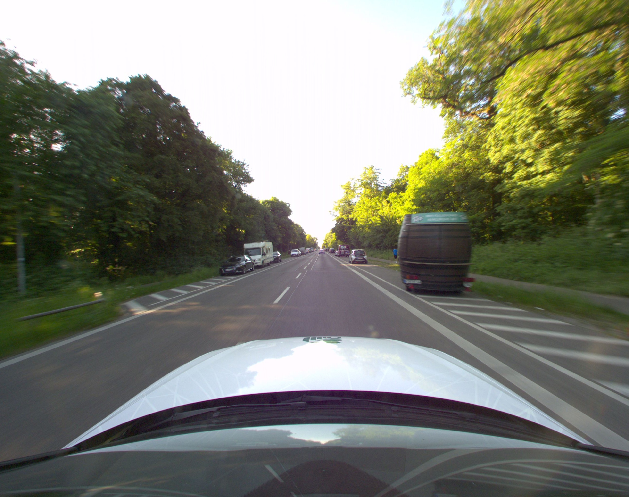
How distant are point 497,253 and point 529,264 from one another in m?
2.91

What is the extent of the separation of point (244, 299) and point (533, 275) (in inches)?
459

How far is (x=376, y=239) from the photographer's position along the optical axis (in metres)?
38.9

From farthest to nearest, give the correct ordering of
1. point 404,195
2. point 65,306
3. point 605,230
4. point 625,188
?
point 404,195 → point 605,230 → point 625,188 → point 65,306

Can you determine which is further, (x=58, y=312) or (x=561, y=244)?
(x=561, y=244)

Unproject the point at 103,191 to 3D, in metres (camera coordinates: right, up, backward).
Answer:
(-11.85, 3.03, -12.93)

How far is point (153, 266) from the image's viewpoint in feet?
59.6

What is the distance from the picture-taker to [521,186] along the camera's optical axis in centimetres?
1654

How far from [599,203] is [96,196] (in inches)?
1025

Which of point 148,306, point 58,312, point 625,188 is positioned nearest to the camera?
point 58,312

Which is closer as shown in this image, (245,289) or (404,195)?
(245,289)

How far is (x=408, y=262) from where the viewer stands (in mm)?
7895

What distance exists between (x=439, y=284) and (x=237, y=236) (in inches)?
1439

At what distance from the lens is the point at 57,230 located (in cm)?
1221

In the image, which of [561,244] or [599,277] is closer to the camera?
[599,277]

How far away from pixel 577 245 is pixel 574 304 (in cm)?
662

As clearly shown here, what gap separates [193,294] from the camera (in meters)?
9.26

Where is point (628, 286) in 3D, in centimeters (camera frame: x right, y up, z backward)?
(904, -112, -687)

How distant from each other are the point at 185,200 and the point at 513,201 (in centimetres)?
2397

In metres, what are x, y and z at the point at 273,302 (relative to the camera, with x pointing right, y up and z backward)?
(-1.30, -1.58, -6.75)

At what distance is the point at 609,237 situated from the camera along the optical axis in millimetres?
9387

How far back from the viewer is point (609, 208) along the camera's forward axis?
9.21m

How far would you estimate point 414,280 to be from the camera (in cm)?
767
